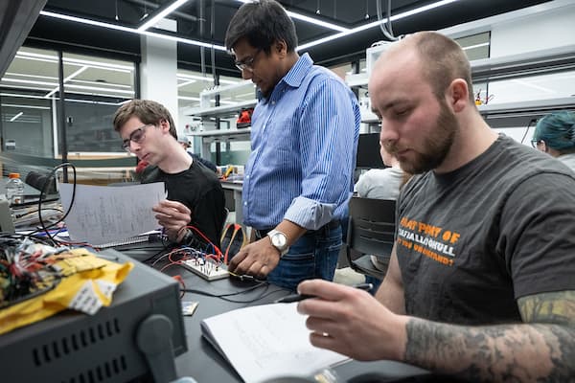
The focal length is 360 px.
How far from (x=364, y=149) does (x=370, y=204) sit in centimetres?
168

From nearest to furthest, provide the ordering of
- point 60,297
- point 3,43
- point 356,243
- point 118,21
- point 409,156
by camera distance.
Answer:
point 60,297 → point 409,156 → point 3,43 → point 356,243 → point 118,21

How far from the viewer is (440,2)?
318 cm

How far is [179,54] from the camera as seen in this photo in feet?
19.0

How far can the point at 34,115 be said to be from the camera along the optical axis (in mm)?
5262

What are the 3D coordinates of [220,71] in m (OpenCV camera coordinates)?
(-1.20, -2.16, 6.54)

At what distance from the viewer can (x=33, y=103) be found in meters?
5.36

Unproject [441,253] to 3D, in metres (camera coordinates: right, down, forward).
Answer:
(0.30, 0.12, 0.70)

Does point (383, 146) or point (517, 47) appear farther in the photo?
point (517, 47)

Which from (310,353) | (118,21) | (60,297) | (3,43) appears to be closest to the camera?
(60,297)

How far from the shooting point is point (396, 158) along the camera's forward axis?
80 centimetres

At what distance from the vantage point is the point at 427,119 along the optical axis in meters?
0.73

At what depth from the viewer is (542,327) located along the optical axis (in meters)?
0.48

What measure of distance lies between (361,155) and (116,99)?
407 cm

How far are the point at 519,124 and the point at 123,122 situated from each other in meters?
2.73

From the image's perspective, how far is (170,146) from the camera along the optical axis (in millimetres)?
1628

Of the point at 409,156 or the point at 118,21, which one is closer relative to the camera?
the point at 409,156

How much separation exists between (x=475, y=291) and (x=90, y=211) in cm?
109

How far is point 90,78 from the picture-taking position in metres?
6.16

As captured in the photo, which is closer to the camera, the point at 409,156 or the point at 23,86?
the point at 409,156

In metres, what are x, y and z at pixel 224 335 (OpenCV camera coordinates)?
(-0.11, 0.24, 0.61)

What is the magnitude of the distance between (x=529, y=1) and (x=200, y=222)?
4332 mm

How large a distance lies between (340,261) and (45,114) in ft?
16.1
